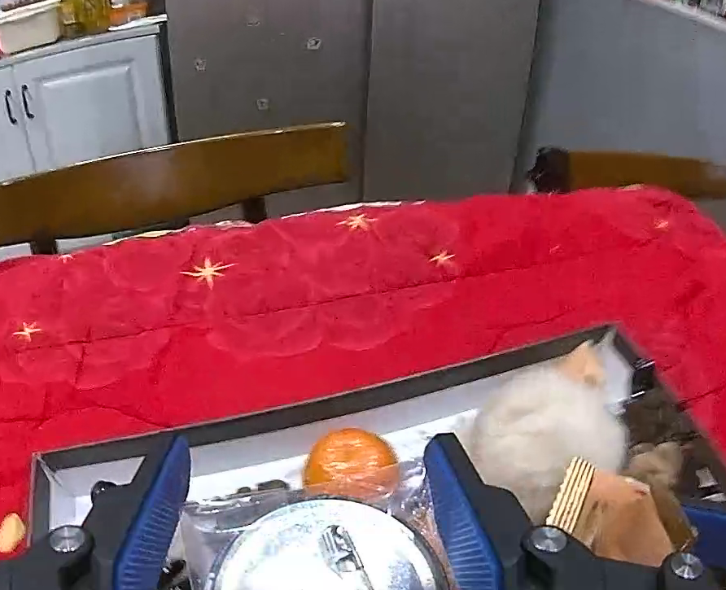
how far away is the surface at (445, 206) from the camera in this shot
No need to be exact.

Approximately 0.43 m.

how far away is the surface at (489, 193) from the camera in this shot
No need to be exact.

Approximately 1.35 m.

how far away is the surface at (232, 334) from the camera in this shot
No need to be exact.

Approximately 0.29 m.

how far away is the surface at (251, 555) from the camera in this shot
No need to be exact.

Approximately 0.09 m.

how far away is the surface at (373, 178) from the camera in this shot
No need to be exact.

Approximately 1.22 m.

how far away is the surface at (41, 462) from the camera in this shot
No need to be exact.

Approximately 0.17 m.

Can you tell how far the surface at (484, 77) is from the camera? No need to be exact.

Approximately 1.13 m.

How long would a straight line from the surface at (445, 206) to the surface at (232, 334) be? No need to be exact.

Approximately 0.23 m.

